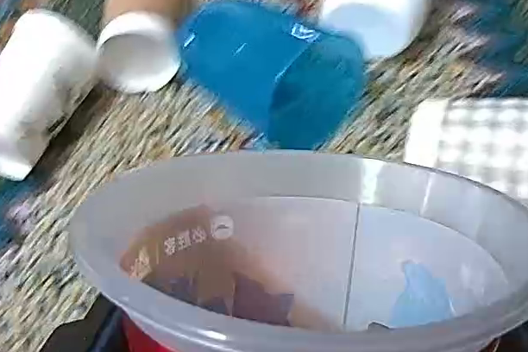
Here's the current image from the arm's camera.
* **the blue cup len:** 10.5 centimeters.
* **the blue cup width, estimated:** 6.0 centimeters.
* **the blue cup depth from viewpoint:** 25.0 centimeters.
